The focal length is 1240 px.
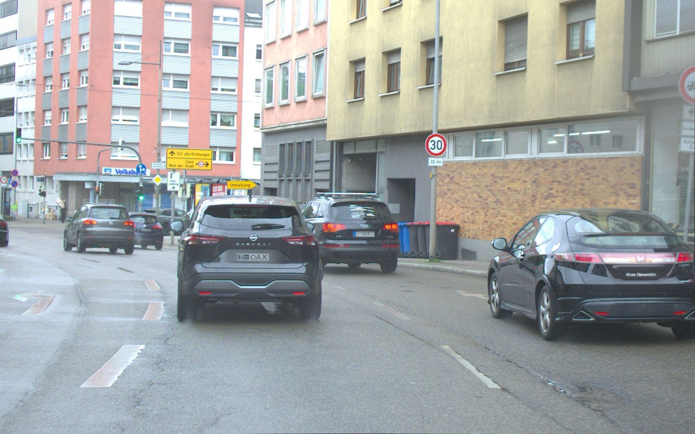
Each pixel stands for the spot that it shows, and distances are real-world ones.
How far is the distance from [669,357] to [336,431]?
527 centimetres

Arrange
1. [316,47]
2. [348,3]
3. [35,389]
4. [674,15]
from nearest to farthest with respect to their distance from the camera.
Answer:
[35,389], [674,15], [348,3], [316,47]

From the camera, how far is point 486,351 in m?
12.8

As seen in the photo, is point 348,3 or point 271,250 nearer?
point 271,250

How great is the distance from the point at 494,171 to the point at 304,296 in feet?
65.1

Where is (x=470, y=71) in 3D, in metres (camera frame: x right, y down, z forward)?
(3.47, -3.86, 34.25)

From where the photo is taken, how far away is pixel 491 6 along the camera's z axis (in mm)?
33036

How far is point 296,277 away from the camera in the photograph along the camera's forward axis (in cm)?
1470

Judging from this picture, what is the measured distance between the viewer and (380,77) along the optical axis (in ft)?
135

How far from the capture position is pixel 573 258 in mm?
12944

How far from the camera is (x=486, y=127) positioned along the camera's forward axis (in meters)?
34.3

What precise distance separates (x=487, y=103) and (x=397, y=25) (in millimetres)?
7480

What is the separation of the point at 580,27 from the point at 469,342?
17.0 m

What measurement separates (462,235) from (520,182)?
11.4ft

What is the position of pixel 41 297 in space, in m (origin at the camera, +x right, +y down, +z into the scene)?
(-4.69, 1.30, 19.19)

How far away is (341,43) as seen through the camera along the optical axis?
4556 cm

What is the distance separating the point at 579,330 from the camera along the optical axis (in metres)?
13.0

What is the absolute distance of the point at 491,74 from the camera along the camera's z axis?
32.9m

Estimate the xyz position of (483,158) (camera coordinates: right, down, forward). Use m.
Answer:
(3.84, -1.48, 34.37)

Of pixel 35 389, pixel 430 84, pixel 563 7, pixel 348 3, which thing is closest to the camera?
pixel 35 389

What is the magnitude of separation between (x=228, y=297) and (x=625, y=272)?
4671mm

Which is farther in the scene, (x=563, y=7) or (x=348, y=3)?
(x=348, y=3)
